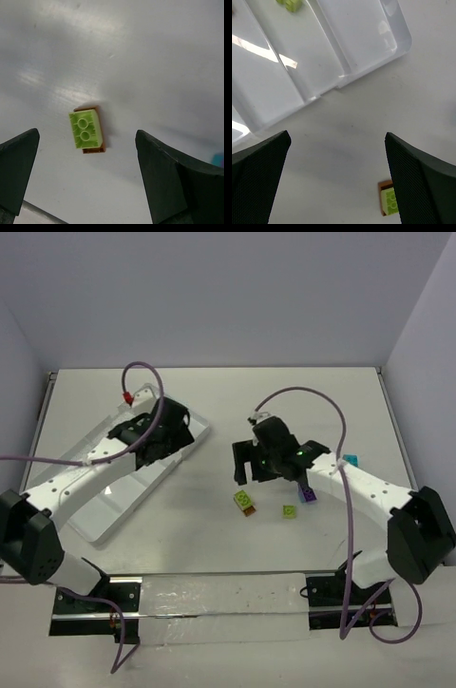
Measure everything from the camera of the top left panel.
Input: what depth is the lime green studded plastic brick at column 86, row 129 at
Answer in cm.
Output: Looks like 22.7 centimetres.
Input: From this photo, how wide is the lime green studded plastic brick at column 86, row 129? Answer in cm.
Output: Maybe 3.6 centimetres.
Input: dist the orange-brown plate at column 94, row 150 to the lime green studded plastic brick at column 86, row 129? Answer in cm.
Output: Around 4.2 centimetres, point to point.
